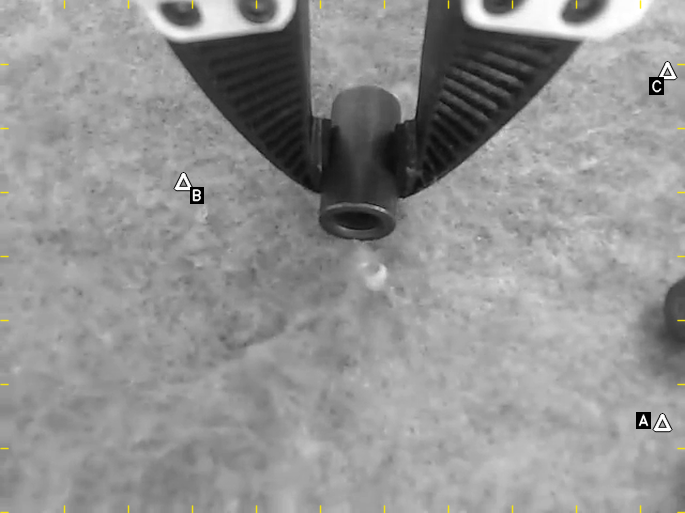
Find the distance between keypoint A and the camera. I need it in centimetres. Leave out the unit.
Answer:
10.6
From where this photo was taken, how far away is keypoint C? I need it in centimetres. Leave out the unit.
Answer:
14.1
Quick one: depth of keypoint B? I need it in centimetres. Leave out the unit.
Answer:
12.6
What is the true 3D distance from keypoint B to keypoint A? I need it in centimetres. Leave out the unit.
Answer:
12.7
